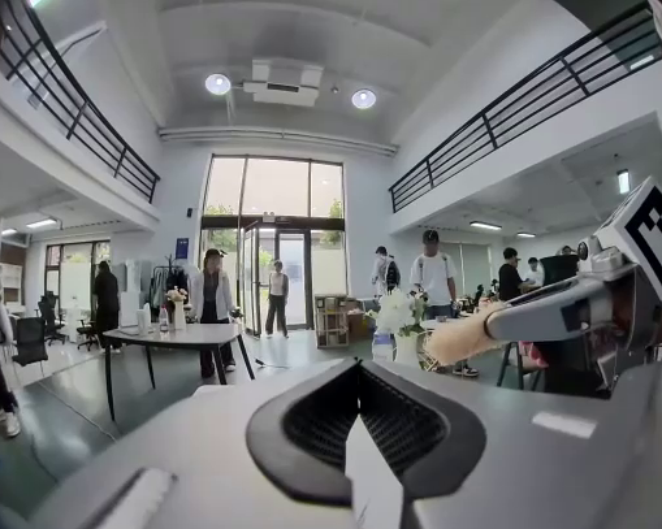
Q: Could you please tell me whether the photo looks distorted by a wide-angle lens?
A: Yes, it has a strong fisheye look, with lines such as the balcony railings appearing bent or tilted.
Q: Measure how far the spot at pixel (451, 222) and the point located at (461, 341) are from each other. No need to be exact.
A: Best guess: 513 cm.
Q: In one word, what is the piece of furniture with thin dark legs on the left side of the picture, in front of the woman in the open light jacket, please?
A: Table
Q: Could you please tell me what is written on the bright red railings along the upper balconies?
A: The balcony railings are actually black, and no writing can be seen on them.
